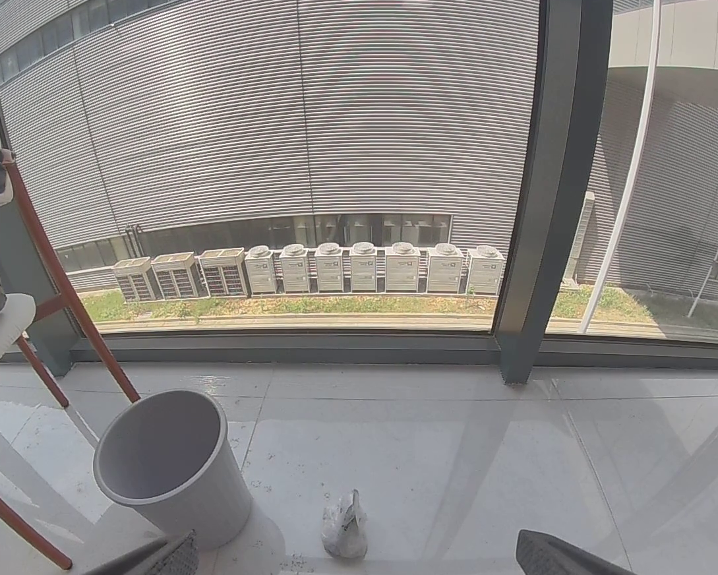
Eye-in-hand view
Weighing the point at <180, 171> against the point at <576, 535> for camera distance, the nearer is the point at <576, 535>.
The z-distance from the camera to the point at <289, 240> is 89.1cm.
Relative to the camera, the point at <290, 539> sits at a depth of 49.9cm.
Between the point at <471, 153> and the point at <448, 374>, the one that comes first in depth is the point at <471, 153>.
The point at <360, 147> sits 78.5cm from the camera.
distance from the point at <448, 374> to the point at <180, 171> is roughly 87.9cm
